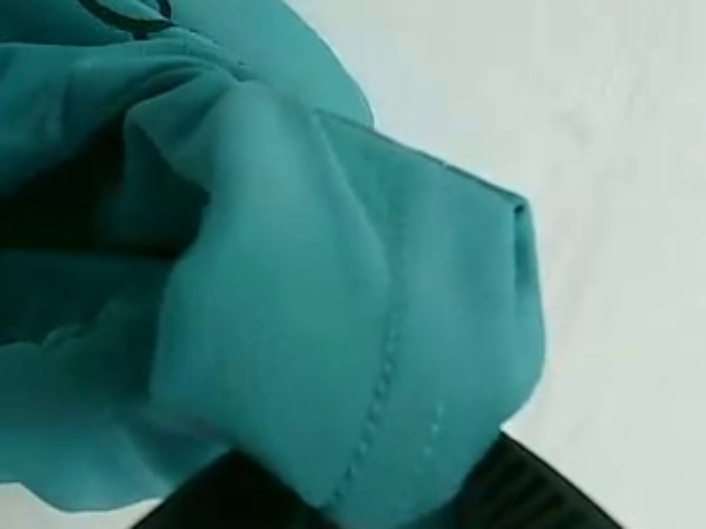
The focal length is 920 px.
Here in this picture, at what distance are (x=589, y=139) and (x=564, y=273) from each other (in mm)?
39

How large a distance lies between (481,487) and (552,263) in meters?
0.157

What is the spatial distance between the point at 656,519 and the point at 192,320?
0.206m

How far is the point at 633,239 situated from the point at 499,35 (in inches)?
2.76

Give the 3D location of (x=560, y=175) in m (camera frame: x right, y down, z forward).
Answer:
(0.059, -0.025, 0.261)

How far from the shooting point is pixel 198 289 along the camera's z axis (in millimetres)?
113

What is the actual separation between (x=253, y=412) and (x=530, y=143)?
168 millimetres

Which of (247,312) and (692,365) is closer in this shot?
(247,312)

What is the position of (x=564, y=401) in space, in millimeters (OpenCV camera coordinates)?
(62, 40, 266)

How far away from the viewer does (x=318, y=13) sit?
25.0cm

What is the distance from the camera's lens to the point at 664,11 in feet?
0.857

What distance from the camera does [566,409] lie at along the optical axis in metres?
0.266

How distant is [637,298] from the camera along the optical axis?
0.266 meters

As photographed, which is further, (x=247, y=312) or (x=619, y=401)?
(x=619, y=401)

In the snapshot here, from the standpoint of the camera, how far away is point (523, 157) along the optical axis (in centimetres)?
25.9

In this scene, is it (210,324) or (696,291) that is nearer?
(210,324)

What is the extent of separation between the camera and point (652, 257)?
0.873 ft

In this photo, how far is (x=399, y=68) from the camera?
0.253 m

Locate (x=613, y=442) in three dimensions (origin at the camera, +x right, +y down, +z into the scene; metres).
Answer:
(0.077, 0.053, 0.269)

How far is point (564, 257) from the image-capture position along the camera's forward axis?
26.3cm
